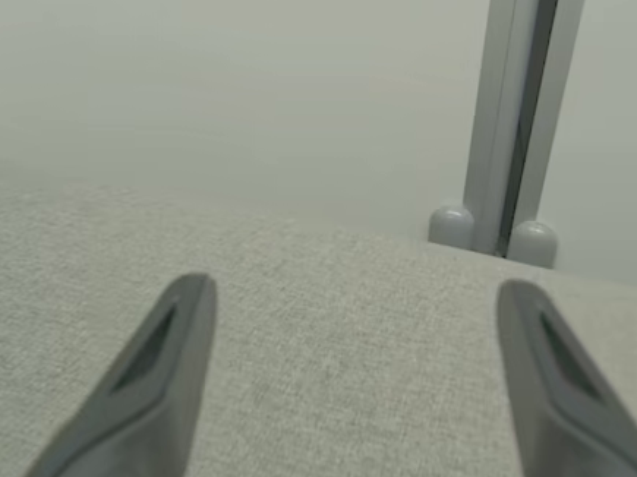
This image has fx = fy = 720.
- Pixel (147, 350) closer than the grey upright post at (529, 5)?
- yes
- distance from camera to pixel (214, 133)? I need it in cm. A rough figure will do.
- 67 centimetres
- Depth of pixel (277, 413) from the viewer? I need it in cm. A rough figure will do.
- 21 centimetres
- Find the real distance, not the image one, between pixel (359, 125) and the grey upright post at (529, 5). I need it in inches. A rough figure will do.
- 7 inches
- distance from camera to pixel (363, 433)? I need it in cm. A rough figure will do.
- 21 centimetres
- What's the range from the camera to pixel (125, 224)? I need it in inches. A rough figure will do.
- 13 inches
